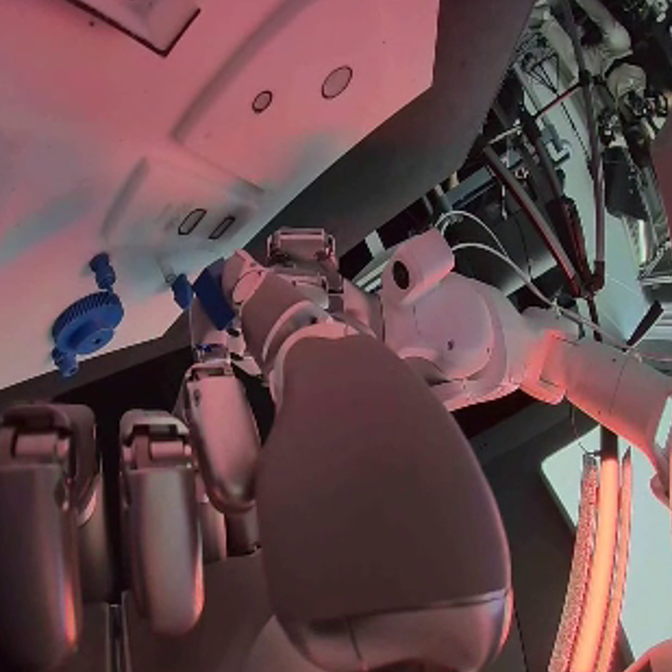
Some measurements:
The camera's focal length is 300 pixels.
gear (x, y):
<88, 322>
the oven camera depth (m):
no oven in view
